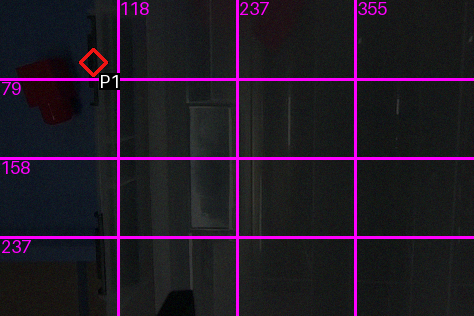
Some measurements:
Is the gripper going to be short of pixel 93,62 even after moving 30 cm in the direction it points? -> no
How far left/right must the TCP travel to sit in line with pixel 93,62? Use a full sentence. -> The lateral offset of pixel 93,62 from the gripper fingertips is 13.4 cm to the left.
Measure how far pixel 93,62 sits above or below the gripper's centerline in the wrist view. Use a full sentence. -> The TCP, moving up or down in the tool frame to center on pixel 93,62, needs to go 8.2 cm up.
